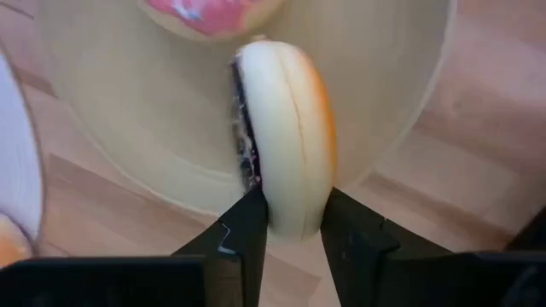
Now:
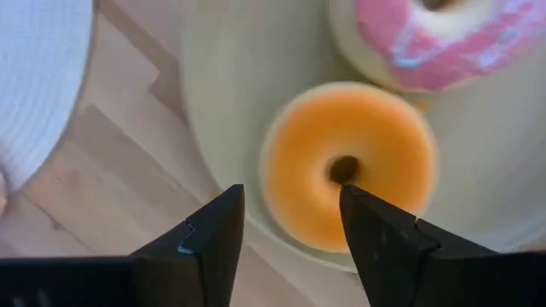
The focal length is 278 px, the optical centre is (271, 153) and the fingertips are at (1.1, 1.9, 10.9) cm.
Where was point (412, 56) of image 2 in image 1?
[190, 3]
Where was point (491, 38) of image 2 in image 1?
out of view
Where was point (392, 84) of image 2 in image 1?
[204, 38]
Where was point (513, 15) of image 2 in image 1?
out of view
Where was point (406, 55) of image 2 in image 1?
[185, 5]
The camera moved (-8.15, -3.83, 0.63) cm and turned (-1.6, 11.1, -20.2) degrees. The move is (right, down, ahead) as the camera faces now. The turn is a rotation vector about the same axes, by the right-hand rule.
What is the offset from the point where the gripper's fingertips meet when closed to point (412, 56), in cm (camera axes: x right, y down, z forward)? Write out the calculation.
Same point in image 1: (190, 3)
Lens distortion: small
Without the rotation = (190, 3) rotated by (1.6, -11.1, 20.2) degrees = (192, -47)
Parallax in x = 192 - 412 = -220 px
Pixels from centre = 192 - 271 = -79 px
Depth = (focal length × move right - pixels from centre × move ahead) / parallax = (278 × (-8.15) - (-79) × 0.63) / (-220) = (-2265.7 - (-49.77)) / (-220) = -2215.93 / (-220) = 10.1 cm
Right of the camera = (x - centre x) × depth / focal length = (412 - 271) × 10.1 / 278 = 5.1 cm
Down from the camera = (y - centre y) × depth / focal length = (56 - 153) × 10.1 / 278 = -3.5 cm
Offset = (right, down, depth) - fingertips = (5.1, -3.5, 10.1) - (1.1, 1.9, 10.9) = (4.0, -5.4, -0.8) cm
Between the fingers? no
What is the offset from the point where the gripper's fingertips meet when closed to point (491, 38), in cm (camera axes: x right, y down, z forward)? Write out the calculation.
Same point in image 1: out of view, so can't triangulate
Estimated depth ≈ 9.7 cm
Right of the camera = (x - centre x) × depth / focal length = (491 - 271) × 9.7 / 278 = 7.7 cm
Down from the camera = (y - centre y) × depth / focal length = (38 - 153) × 9.7 / 278 = -4.0 cm
Offset = (right, down, depth) - fingertips = (7.7, -4.0, 9.7) - (1.1, 1.9, 10.9) = (6.6, -5.9, -1.2) cm
Between the fingers? no
